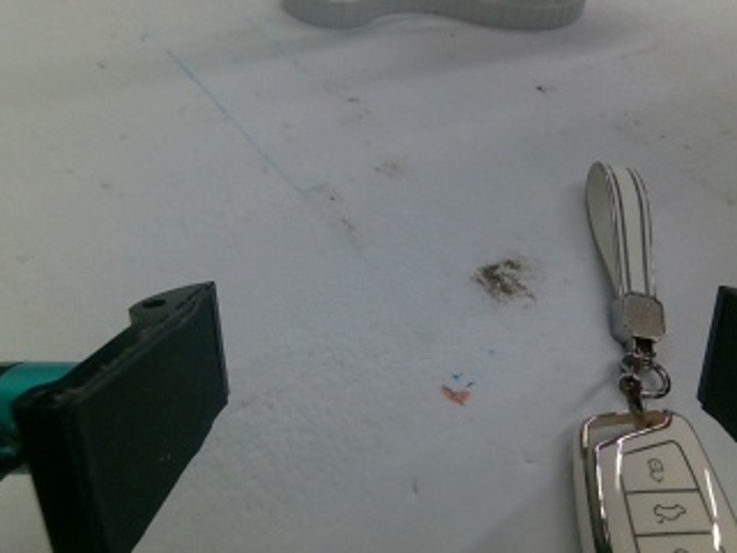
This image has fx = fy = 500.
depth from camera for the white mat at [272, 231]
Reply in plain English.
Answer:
Roughly 193 millimeters.
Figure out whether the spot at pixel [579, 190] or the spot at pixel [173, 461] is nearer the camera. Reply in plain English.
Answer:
The nearer one is the spot at pixel [173, 461].
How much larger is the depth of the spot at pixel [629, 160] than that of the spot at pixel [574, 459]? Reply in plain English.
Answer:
Depth difference is 111 millimeters.
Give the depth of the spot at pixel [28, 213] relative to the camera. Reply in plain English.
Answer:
The depth is 188 millimeters.
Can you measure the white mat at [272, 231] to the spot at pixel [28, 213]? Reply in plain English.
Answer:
Somewhere around 85 millimeters.
